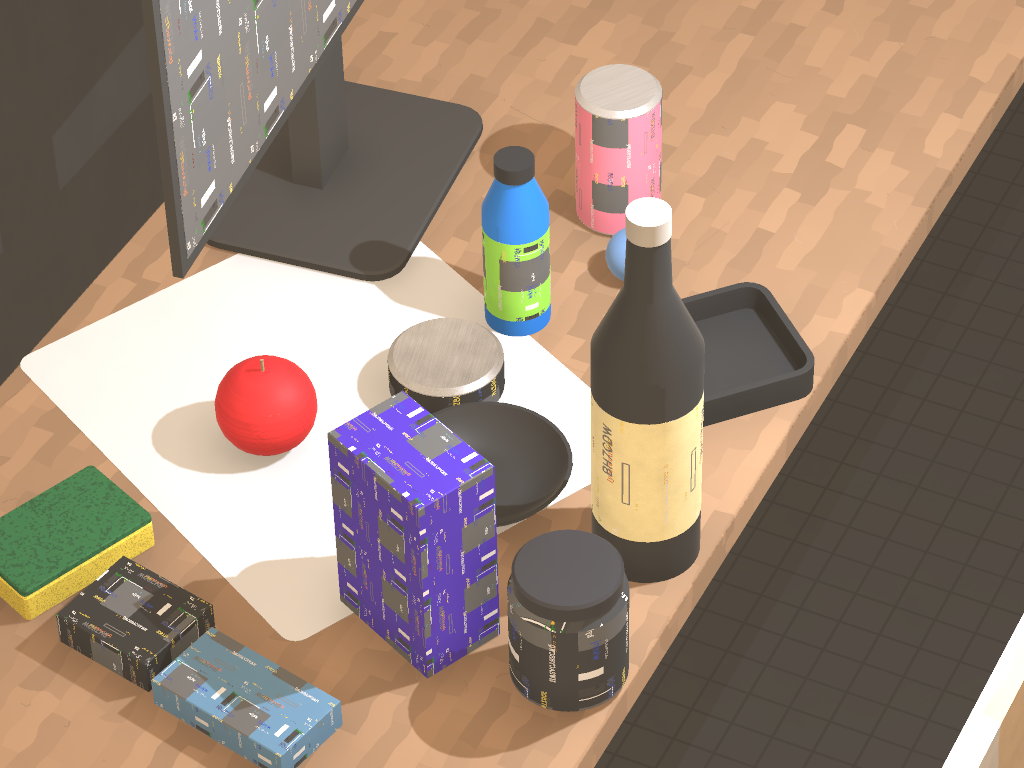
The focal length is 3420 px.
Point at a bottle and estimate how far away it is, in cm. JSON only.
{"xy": [516, 246], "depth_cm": 249.5}
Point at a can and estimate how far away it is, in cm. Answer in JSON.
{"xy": [616, 143], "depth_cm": 257.2}
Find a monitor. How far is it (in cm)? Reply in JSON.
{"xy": [324, 161], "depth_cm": 266.1}
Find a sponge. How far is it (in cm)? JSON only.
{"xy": [68, 540], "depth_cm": 236.3}
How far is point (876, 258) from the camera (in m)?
2.613
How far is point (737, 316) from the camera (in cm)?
256.2
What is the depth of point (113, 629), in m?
2.303
